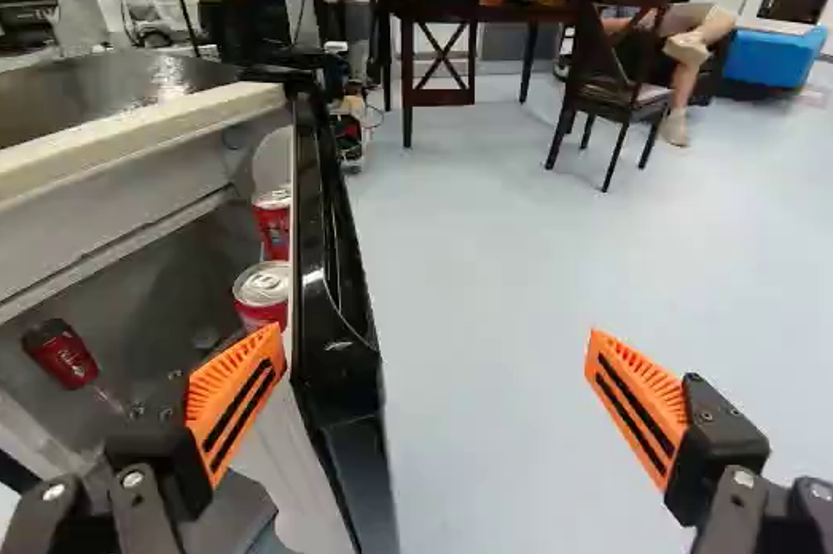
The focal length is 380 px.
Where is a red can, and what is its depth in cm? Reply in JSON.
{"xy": [51, 343], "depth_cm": 51.5}
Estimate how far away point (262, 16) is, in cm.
234.0
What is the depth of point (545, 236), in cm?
164.0
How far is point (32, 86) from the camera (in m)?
0.445
